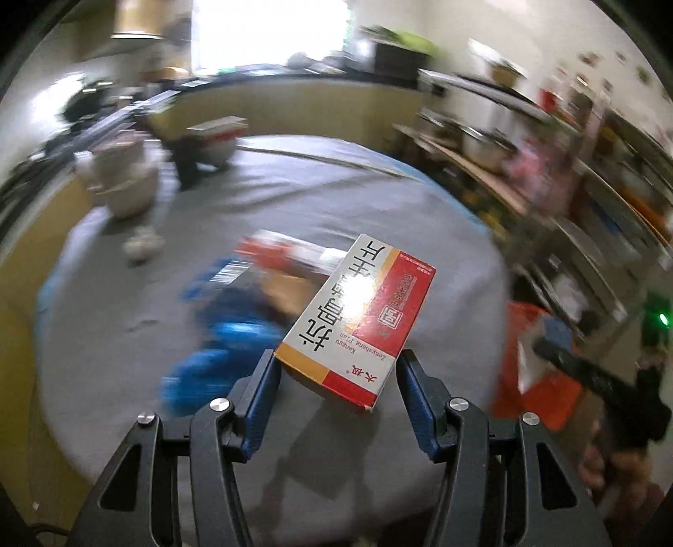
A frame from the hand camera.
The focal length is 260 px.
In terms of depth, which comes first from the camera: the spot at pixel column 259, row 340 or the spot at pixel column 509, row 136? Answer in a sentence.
In the depth comparison of the spot at pixel column 259, row 340 and the spot at pixel column 509, row 136, the closer one is the spot at pixel column 259, row 340.
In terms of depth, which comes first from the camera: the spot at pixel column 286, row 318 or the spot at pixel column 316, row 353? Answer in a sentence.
In the depth comparison of the spot at pixel column 286, row 318 and the spot at pixel column 316, row 353, the closer one is the spot at pixel column 316, row 353.
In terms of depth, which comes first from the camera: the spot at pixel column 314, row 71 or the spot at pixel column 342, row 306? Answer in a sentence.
In the depth comparison of the spot at pixel column 314, row 71 and the spot at pixel column 342, row 306, the closer one is the spot at pixel column 342, row 306.
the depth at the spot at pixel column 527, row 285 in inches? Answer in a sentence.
The spot at pixel column 527, row 285 lies at roughly 27.7 inches from the camera.
